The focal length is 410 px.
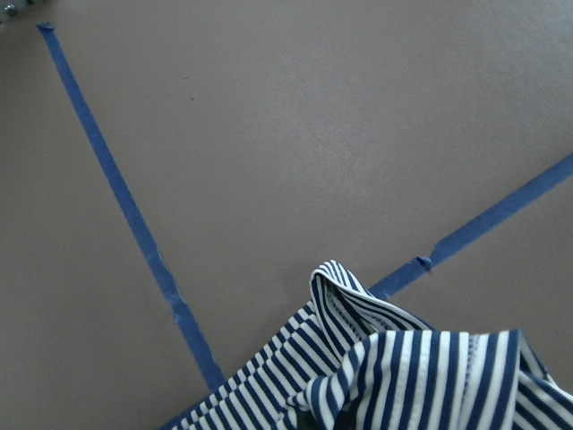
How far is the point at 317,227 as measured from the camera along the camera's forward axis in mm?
245

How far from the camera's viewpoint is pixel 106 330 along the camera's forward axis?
0.789 feet

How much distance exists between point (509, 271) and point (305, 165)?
0.130 m

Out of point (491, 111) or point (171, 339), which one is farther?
point (491, 111)

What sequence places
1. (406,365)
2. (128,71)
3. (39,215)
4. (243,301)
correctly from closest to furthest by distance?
(406,365) < (243,301) < (39,215) < (128,71)

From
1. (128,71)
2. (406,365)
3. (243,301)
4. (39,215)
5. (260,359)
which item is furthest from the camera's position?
(128,71)

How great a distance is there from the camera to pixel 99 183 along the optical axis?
28.4cm

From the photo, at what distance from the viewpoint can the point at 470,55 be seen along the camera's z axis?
275 millimetres

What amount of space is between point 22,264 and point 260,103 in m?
0.189

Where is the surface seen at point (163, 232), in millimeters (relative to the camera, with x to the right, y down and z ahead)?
(-78, 12, 260)

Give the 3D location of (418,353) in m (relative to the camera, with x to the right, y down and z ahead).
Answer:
(0.051, 0.055, 0.163)

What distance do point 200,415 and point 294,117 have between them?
0.187 metres

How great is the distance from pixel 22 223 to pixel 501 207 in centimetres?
30.4

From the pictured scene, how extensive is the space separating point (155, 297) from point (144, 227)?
0.157 feet

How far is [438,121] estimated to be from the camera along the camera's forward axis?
25.9cm

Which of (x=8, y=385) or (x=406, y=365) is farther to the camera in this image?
(x=8, y=385)

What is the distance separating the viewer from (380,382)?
164 millimetres

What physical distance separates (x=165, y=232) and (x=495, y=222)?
0.194 m

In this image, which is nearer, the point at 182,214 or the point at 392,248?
the point at 392,248

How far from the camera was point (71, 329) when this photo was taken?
24.4cm

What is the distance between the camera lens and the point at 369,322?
0.204 m

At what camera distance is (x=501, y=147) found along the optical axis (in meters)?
0.245

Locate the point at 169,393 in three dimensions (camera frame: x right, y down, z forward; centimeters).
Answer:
(-6.3, 9.6, 22.0)
